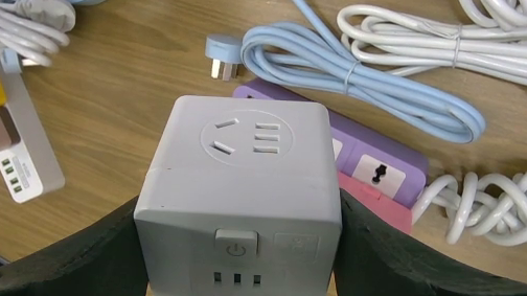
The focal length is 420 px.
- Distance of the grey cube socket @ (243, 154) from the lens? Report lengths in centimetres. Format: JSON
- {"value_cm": 13.1}
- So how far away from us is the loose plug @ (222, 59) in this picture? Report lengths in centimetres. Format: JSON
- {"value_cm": 32.9}
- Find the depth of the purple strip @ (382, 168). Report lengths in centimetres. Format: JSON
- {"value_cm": 29.7}
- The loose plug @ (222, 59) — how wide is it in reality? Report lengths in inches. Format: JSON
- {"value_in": 1.1}
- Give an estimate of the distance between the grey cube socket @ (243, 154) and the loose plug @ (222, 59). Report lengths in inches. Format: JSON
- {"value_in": 8.4}
